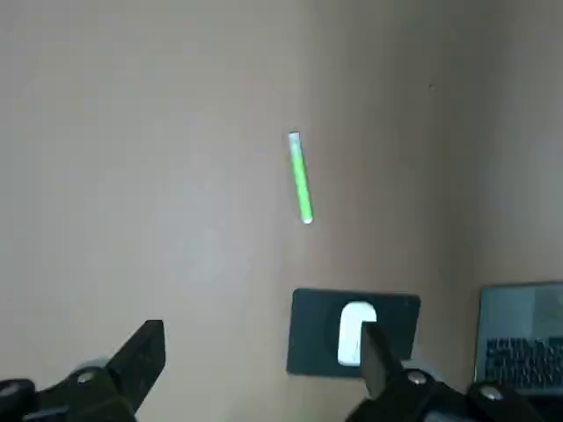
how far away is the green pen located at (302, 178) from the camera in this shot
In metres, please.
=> About 0.498 m
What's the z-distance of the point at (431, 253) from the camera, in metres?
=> About 0.531 m
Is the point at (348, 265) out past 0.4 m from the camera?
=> Yes
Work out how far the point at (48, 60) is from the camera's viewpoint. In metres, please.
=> About 0.468 m
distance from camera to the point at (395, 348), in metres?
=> About 0.567 m
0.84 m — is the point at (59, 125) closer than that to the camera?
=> Yes
